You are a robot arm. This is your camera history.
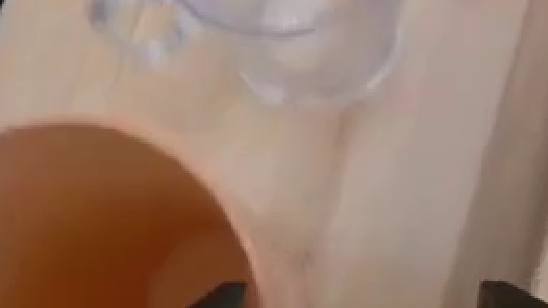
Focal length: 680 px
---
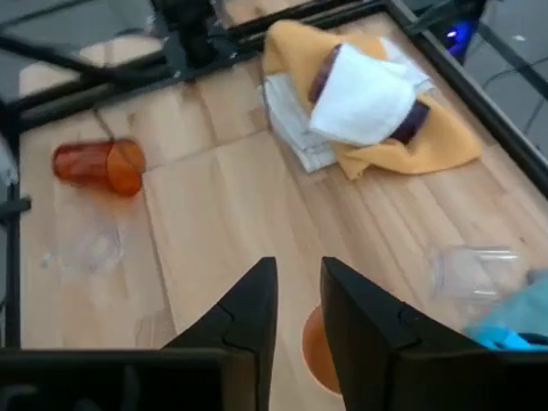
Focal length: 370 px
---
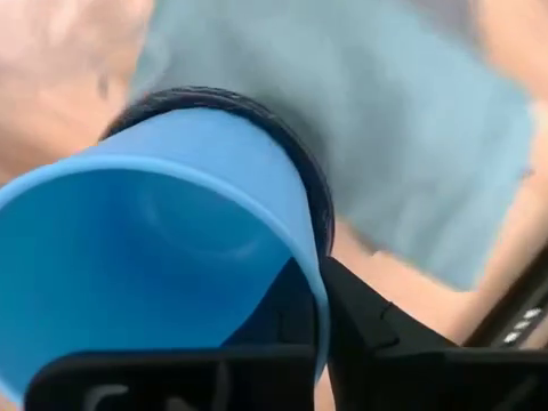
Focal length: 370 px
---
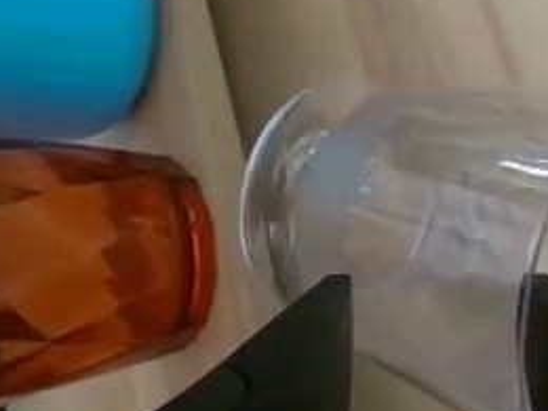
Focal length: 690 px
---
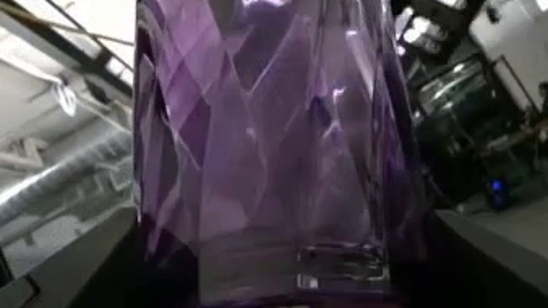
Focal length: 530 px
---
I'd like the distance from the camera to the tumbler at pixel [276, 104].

93 mm

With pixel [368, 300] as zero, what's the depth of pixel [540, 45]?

4577 mm

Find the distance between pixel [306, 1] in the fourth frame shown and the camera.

251 mm

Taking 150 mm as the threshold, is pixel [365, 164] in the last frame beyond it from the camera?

No

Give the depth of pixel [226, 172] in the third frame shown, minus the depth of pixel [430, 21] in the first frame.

-150 mm

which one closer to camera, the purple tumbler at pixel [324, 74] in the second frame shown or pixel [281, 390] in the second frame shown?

Pixel [281, 390] in the second frame shown

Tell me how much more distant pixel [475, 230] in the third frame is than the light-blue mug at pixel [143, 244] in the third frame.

46 mm

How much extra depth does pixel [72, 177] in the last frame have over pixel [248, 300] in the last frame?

4273 mm

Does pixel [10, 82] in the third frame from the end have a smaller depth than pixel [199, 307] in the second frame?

Yes

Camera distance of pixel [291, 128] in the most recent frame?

91 mm

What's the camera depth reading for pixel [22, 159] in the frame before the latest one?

197 mm

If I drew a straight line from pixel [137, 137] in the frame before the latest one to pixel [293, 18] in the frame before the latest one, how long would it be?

72 mm

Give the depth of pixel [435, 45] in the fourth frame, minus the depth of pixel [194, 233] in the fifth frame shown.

113 mm

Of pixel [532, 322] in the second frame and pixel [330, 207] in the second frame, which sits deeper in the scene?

Pixel [330, 207] in the second frame

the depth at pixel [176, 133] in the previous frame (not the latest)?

235 mm

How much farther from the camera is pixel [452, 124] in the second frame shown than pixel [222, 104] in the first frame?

292 mm

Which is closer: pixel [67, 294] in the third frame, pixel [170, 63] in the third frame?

Pixel [67, 294] in the third frame

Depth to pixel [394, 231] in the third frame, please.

215 mm

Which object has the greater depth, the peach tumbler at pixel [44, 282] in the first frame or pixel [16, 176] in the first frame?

The peach tumbler at pixel [44, 282] in the first frame

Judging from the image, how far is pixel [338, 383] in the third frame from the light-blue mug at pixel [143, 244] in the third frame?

111 mm

